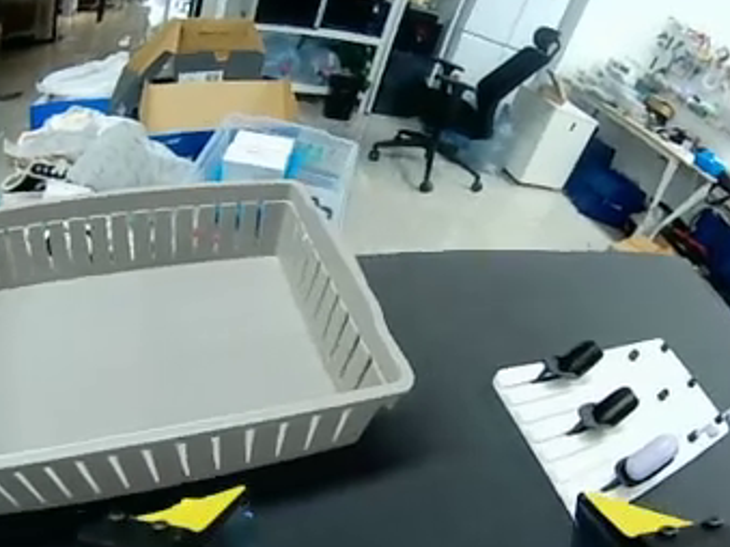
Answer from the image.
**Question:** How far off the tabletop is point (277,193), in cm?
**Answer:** About 7.2 cm.

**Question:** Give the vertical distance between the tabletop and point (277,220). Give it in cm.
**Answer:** About 4.4 cm.

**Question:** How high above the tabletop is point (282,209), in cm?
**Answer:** About 5.5 cm.

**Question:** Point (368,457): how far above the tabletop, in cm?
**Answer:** About 0.0 cm.

